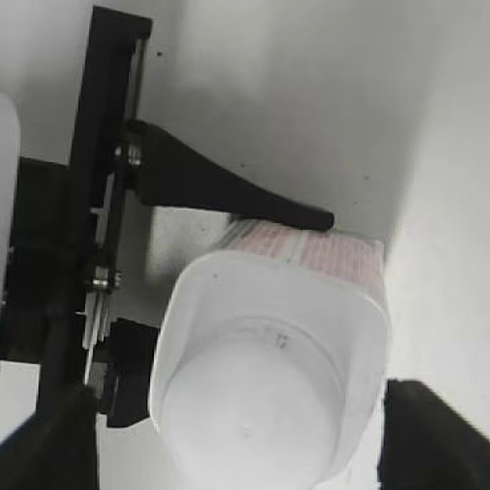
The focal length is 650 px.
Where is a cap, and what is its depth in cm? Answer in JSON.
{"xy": [247, 418], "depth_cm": 13.5}
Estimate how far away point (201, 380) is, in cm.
13.5
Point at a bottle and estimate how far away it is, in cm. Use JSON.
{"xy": [351, 284], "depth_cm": 15.8}
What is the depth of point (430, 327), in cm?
25.2
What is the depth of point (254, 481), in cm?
13.9
